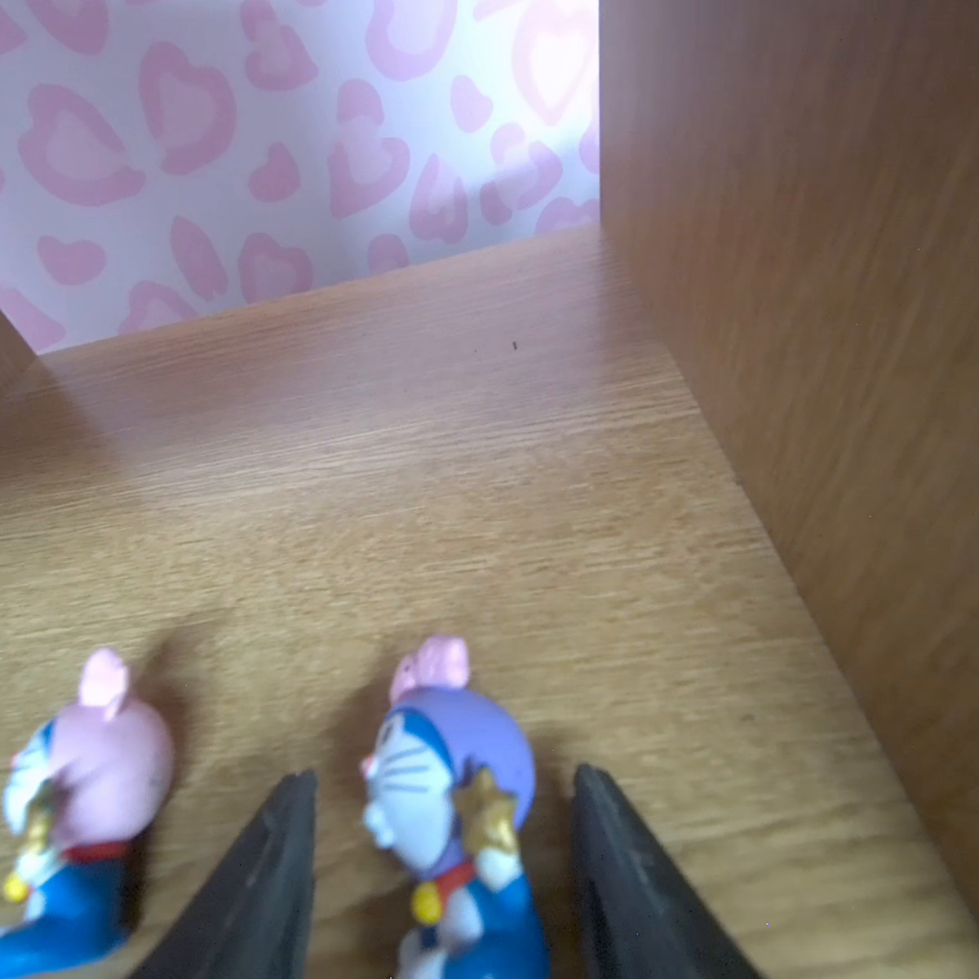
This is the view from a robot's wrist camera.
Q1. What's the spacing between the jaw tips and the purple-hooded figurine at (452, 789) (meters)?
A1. 0.016 m

